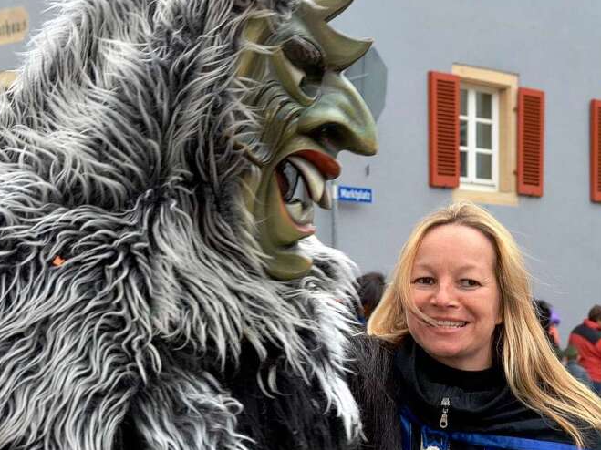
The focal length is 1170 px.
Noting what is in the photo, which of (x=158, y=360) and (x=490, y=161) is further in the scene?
(x=490, y=161)

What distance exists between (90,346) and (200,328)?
0.16 meters

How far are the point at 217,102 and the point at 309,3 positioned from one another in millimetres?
224

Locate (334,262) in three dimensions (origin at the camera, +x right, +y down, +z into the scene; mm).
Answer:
(56, 63, 1963)

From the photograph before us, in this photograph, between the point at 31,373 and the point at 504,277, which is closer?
the point at 31,373

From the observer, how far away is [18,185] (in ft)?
5.48

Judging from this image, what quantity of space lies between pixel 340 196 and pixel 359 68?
612 cm

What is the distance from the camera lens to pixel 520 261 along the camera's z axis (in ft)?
8.39

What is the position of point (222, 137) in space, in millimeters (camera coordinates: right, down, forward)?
(-111, -126, 1690)

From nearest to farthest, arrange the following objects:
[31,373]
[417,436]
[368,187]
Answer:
[31,373] → [417,436] → [368,187]

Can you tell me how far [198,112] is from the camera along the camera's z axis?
5.54 ft

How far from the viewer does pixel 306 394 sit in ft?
5.84

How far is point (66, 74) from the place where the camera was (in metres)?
1.77

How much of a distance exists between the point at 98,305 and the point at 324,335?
0.41 metres

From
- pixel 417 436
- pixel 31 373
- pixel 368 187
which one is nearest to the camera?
pixel 31 373

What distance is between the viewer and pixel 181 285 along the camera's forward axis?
5.47 feet

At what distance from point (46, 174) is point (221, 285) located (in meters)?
0.30

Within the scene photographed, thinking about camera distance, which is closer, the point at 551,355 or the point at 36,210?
the point at 36,210

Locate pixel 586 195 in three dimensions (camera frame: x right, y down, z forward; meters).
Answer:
(3.87, -0.40, 16.07)

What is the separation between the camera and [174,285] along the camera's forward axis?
1.66 m

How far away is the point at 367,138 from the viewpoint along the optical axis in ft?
6.01

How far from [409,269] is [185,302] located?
0.97 metres

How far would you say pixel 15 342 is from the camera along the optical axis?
1.59 metres
